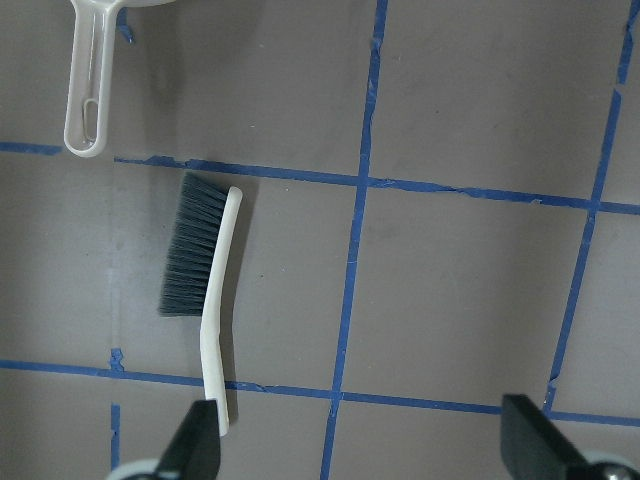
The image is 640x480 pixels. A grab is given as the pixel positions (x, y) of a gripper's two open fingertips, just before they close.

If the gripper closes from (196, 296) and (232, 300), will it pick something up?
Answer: Yes

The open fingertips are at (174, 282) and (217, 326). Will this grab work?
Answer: No

